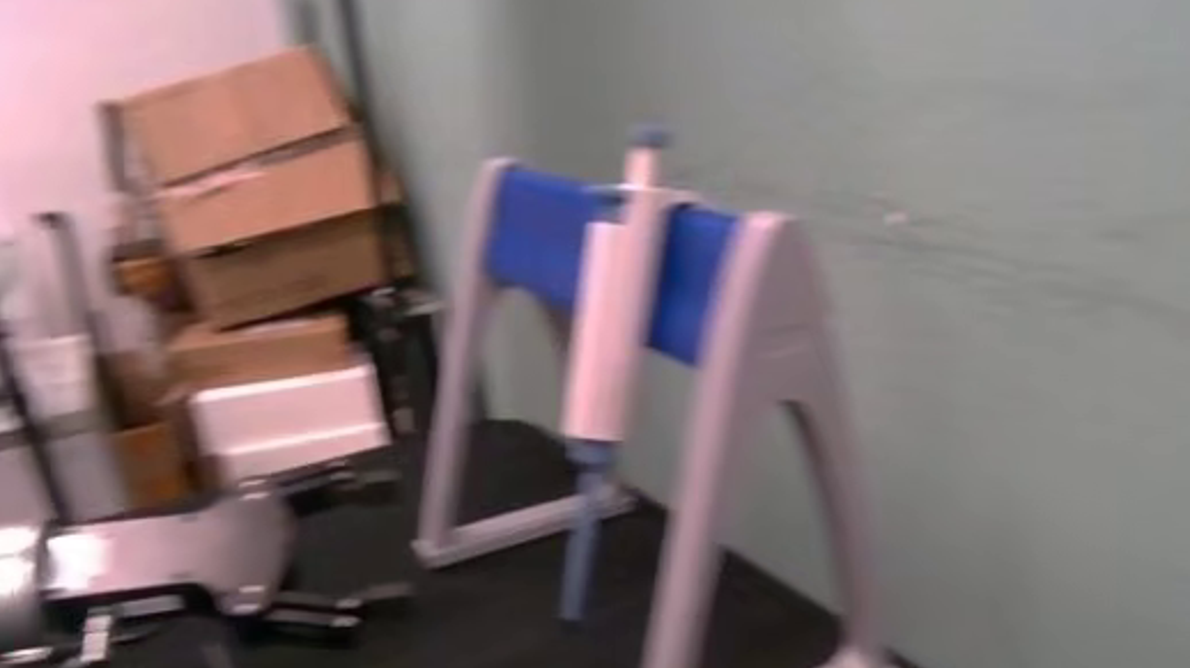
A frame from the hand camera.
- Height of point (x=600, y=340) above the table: 21.3 centimetres
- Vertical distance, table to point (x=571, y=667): 0.0 centimetres
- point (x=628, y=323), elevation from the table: 22.0 centimetres
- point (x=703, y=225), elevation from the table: 26.3 centimetres
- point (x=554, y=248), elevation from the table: 23.1 centimetres
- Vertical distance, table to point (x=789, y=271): 25.0 centimetres
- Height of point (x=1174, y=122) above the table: 28.6 centimetres
